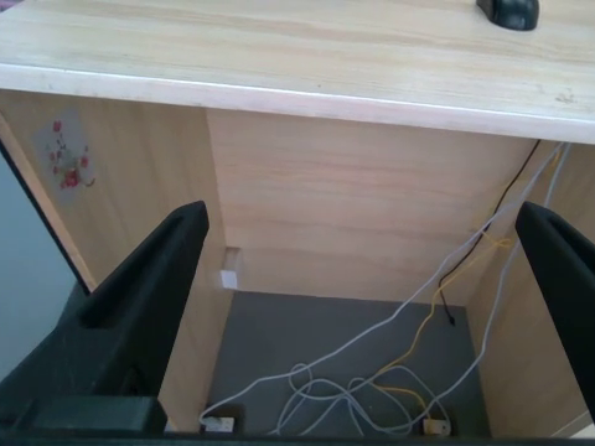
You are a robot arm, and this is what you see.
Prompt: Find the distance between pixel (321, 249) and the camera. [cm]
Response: 113.9 cm from the camera.

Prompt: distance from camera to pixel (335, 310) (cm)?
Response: That's 126.2 cm.

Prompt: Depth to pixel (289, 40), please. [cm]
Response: About 33.2 cm.

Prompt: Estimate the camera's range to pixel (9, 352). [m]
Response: It's 1.089 m away.

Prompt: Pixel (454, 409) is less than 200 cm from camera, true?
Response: Yes.

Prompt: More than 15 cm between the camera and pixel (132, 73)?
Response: Yes.

